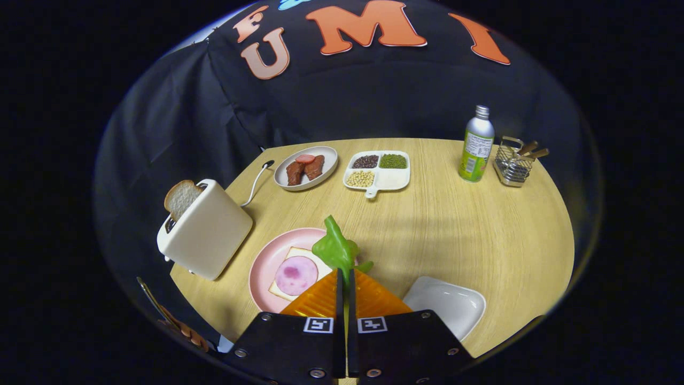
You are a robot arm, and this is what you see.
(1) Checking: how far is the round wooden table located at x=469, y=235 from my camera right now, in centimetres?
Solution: 24.7
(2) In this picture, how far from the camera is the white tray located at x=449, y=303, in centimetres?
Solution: 17.1
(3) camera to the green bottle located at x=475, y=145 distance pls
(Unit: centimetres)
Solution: 24.7
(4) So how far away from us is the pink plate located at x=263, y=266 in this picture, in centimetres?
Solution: 28.0
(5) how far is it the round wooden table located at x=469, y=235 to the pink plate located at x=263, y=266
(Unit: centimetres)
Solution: 37.9
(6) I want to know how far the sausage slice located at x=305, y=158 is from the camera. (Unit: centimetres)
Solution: 51.6
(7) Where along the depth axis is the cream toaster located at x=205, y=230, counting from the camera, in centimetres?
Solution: 25.6
